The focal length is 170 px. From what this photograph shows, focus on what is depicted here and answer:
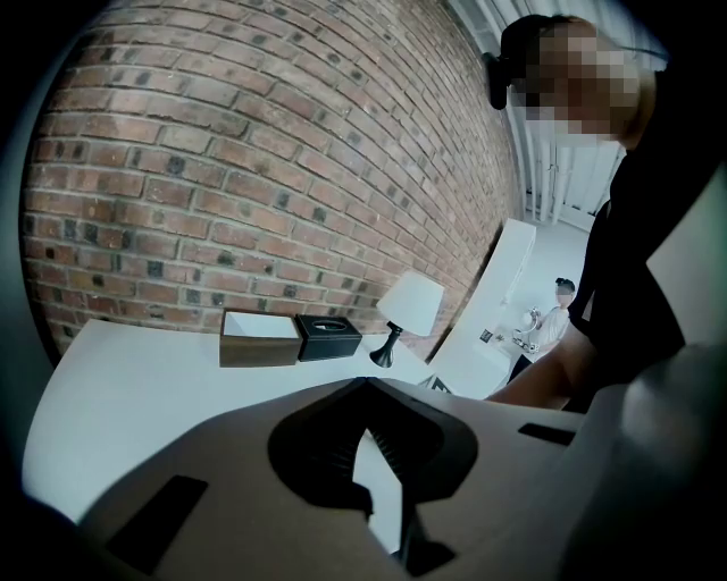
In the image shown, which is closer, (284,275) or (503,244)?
(284,275)

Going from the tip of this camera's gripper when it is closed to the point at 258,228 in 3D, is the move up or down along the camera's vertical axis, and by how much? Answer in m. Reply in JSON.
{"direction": "up", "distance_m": 0.204}

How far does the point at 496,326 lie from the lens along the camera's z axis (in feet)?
6.00

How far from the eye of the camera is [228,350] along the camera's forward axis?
1.044ft

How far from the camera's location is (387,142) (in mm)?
438

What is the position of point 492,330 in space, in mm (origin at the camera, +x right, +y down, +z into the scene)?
(1556, 498, 1746)

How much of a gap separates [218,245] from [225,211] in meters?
0.08

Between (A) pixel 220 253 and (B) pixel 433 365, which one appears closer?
(A) pixel 220 253

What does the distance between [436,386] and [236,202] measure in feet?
1.89

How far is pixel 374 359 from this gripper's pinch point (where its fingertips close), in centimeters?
56.8

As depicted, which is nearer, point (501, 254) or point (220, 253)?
point (220, 253)

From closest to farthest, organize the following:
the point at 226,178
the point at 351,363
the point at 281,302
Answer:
the point at 226,178 < the point at 281,302 < the point at 351,363

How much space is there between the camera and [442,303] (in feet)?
3.98

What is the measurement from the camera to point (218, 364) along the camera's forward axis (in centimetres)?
32.5

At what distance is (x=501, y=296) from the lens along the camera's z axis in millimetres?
1193

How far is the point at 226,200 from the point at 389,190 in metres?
0.48

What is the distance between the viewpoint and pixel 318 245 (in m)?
0.48

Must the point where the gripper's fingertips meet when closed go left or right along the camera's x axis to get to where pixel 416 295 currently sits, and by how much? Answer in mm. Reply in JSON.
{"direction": "right", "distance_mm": 163}

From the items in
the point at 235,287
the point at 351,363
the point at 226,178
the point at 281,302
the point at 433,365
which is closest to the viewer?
the point at 226,178

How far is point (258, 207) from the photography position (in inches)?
13.66

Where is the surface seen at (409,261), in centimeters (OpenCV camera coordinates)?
(21.2, -12.8, 76.0)

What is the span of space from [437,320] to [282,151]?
139.7cm

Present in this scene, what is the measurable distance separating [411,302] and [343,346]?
0.868 ft

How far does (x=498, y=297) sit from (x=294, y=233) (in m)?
1.54

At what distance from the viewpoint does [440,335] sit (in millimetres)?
1528

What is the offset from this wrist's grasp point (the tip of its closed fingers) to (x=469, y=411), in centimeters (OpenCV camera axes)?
(3.9, 0.1, -5.1)

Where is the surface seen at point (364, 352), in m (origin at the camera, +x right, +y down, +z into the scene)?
(0.004, 0.253, 0.663)
